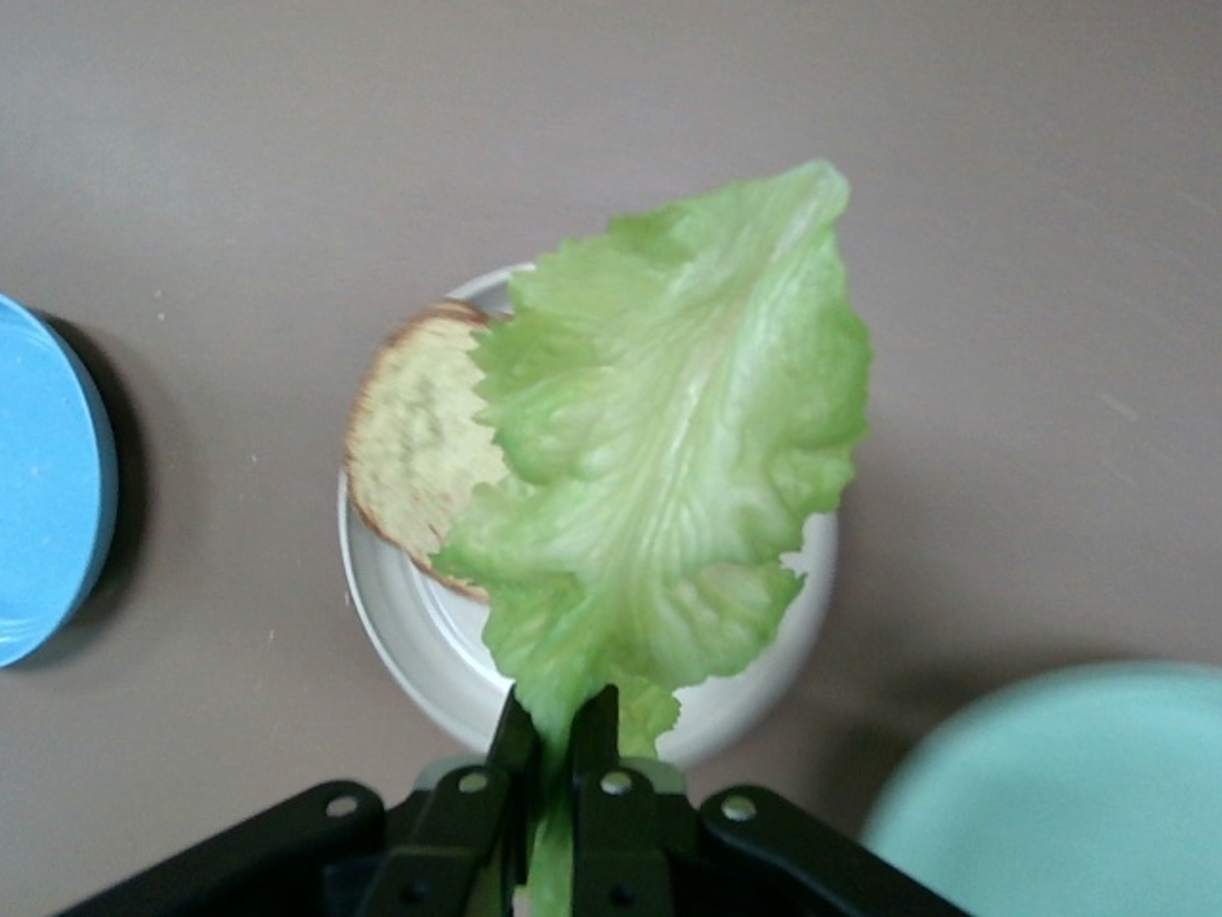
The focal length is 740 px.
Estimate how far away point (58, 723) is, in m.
0.389
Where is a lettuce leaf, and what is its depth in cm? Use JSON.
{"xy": [659, 461], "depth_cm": 13.2}
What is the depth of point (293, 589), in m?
0.349
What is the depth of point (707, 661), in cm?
14.0
